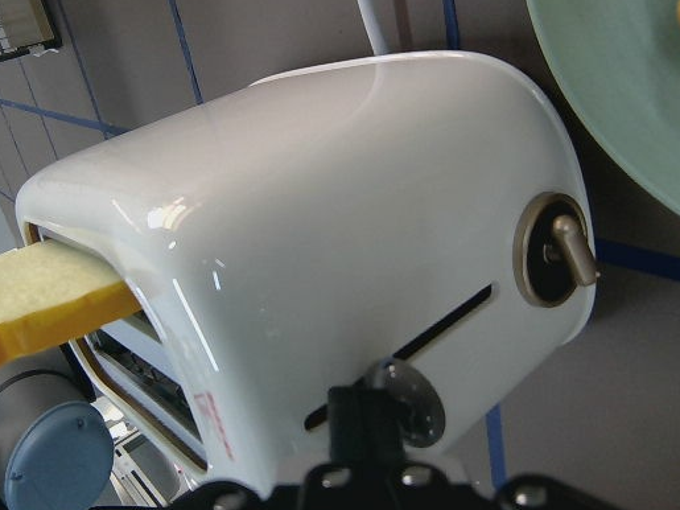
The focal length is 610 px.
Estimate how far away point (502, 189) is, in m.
0.20
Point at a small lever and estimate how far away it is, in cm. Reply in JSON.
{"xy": [567, 231], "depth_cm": 19.6}
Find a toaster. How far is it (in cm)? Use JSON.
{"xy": [329, 221], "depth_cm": 17.0}
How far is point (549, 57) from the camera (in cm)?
19.7
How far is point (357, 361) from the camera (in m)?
0.17
